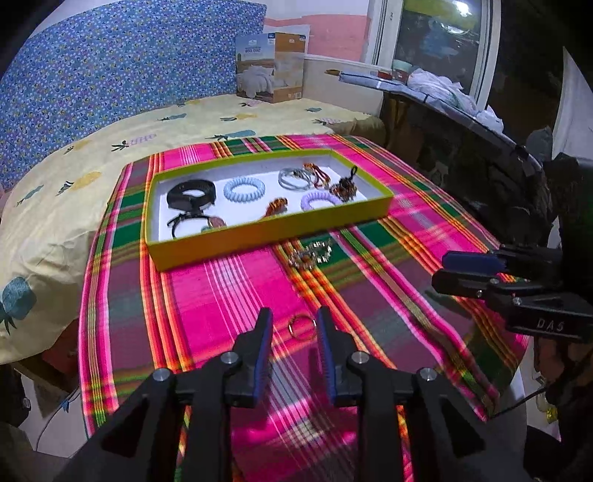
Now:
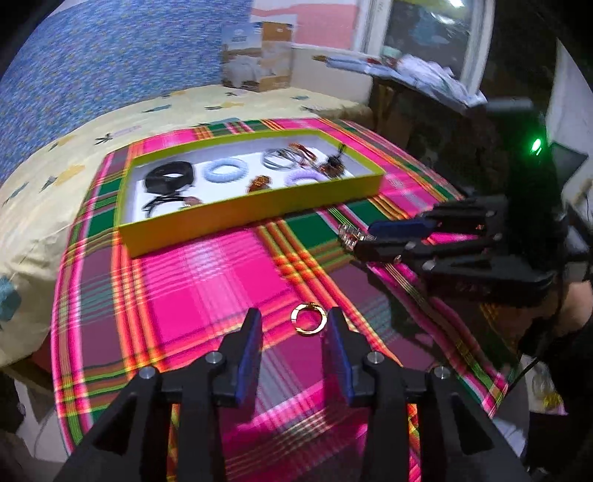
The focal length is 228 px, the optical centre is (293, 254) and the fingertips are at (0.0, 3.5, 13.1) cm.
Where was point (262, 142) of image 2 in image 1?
[279, 162]
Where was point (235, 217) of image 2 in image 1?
[255, 238]
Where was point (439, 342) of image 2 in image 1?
[436, 355]
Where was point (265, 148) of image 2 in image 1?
[282, 167]
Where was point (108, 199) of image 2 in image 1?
[132, 212]
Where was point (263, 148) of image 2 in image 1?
[280, 168]
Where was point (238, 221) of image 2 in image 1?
[258, 241]
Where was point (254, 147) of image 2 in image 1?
[271, 166]
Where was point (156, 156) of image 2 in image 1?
[178, 172]
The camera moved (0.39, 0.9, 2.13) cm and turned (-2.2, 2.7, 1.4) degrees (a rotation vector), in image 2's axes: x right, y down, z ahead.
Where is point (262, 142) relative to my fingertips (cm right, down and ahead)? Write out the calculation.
Match in image 1: (279, 162)
Lens distortion: too large to triangulate
Estimated depth ~ 29.7 cm
Right of the camera ~ -4.3 cm
Down from the camera ~ -16.0 cm
Offset = (right, down, depth) - fingertips = (-4.3, -16.0, 29.7) - (0.0, 3.5, 13.1) = (-4.3, -19.5, 16.6) cm
Is that point where the fingertips would close? no
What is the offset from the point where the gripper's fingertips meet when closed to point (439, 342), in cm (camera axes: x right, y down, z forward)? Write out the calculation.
Match in image 1: (436, 355)
Lens distortion: too large to triangulate
Estimated depth ~ 13.7 cm
Right of the camera ~ 11.0 cm
Down from the camera ~ 6.6 cm
Offset = (right, down, depth) - fingertips = (11.0, 6.6, 13.7) - (0.0, 3.5, 13.1) = (11.0, 3.1, 0.6) cm
Is that point where the fingertips would close? no
